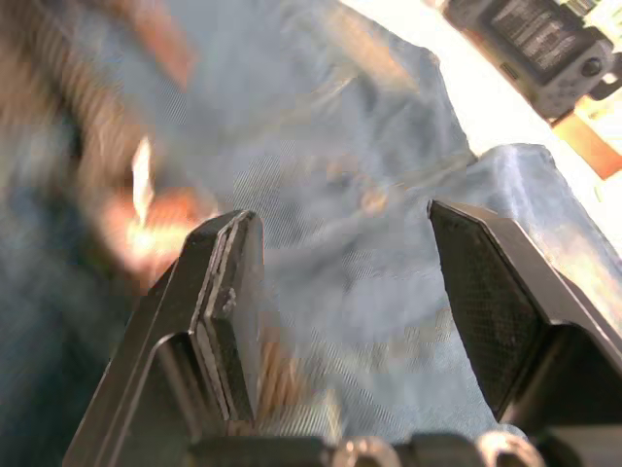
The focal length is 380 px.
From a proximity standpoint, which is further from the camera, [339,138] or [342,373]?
[339,138]

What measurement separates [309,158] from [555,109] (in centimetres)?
58.1

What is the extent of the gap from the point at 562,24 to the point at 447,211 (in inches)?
26.93

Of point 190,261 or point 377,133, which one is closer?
point 190,261

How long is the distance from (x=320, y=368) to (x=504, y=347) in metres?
0.102

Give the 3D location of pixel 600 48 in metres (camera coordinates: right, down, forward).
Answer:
(0.431, -0.273, 0.557)

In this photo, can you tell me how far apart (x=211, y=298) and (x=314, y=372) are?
10.5 centimetres

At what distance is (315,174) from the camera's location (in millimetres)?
226

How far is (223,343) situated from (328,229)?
147 millimetres

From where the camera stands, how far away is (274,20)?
30.6 cm

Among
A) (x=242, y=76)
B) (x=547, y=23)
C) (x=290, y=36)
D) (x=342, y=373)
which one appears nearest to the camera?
(x=342, y=373)

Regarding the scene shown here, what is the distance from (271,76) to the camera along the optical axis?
0.876ft

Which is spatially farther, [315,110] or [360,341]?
[315,110]

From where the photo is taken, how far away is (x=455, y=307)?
3.44 inches

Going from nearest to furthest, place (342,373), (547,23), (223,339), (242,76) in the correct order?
(223,339) → (342,373) → (242,76) → (547,23)

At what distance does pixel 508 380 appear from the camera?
0.216 feet

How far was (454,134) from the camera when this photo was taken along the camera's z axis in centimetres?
32.4

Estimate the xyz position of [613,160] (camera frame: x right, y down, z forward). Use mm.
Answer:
(473, -113, 584)

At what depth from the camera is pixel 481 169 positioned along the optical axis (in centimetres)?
30.7

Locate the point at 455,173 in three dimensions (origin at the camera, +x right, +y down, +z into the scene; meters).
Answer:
(0.113, -0.046, 0.296)

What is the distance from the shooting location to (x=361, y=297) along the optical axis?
0.628ft

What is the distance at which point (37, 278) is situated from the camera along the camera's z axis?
0.112 m
